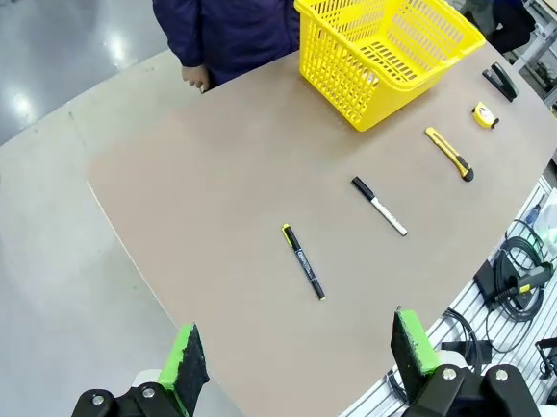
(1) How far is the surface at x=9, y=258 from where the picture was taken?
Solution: About 124.2 cm
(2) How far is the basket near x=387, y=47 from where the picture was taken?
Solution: About 77.1 cm
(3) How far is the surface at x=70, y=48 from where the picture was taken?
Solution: About 174.6 cm
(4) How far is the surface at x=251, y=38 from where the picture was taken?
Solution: About 76.6 cm
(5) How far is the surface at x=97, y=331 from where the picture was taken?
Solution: About 122.1 cm
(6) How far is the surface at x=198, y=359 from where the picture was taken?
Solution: About 12.7 cm
